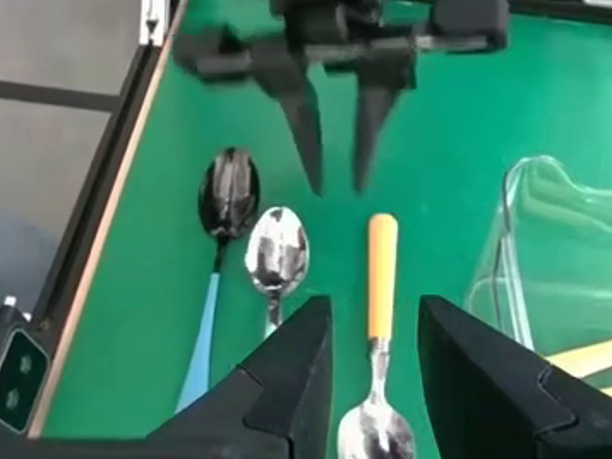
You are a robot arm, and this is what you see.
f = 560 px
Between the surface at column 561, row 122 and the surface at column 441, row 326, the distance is forty-three centimetres.
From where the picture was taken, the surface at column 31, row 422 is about twenty-nine centimetres away.
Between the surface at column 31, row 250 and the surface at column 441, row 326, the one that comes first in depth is the surface at column 441, row 326.
